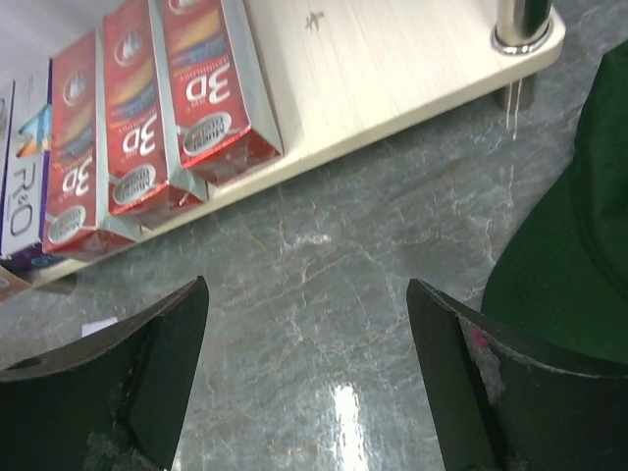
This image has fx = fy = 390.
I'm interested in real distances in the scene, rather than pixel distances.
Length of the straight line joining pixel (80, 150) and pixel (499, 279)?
about 315 mm
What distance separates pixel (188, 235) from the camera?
about 364 mm
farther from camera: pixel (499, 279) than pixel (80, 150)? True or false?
false
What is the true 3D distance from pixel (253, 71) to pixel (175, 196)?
about 100 mm
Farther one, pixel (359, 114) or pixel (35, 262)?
pixel (35, 262)
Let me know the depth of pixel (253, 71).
about 259 mm
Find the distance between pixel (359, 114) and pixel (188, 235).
about 204 mm
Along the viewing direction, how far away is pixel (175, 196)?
about 256 mm
